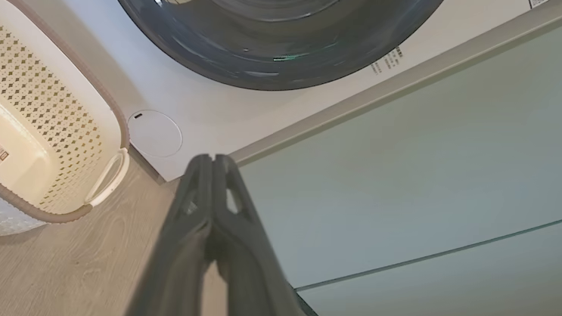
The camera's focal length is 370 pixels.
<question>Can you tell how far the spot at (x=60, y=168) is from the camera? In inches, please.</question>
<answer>approx. 21.3 in</answer>
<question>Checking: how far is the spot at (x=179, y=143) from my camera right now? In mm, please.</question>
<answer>approx. 694 mm</answer>
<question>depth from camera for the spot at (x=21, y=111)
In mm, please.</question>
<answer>approx. 517 mm</answer>
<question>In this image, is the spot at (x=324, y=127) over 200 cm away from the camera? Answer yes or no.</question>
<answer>no</answer>
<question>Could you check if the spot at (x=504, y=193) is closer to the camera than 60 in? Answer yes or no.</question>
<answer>yes</answer>
